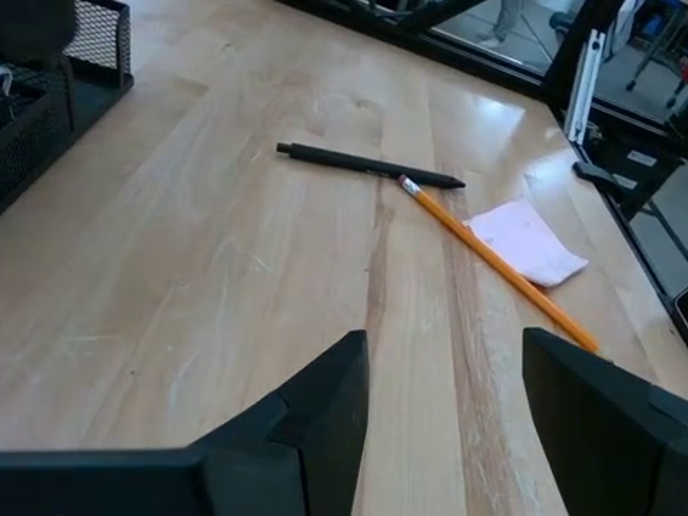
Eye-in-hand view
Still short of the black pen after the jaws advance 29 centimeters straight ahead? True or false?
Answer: False
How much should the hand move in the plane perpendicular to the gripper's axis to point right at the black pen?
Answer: Move 7.6 centimeters left and 1.8 centimeters up to align with the black pen.
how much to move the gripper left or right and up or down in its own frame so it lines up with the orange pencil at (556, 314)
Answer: The in-plane displacement from the gripper axis to the orange pencil at (556, 314) amounts to 8.6 centimeters right and 7.1 centimeters down.
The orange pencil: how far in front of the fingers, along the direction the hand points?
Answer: I'd say 16.0 centimeters.
